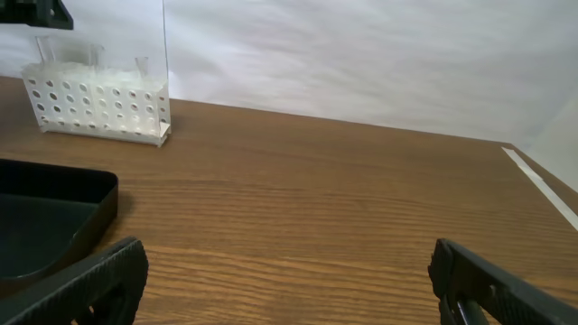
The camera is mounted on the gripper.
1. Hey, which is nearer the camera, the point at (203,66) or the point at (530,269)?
the point at (530,269)
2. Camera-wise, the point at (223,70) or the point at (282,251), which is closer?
the point at (282,251)
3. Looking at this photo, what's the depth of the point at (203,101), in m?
0.612 metres
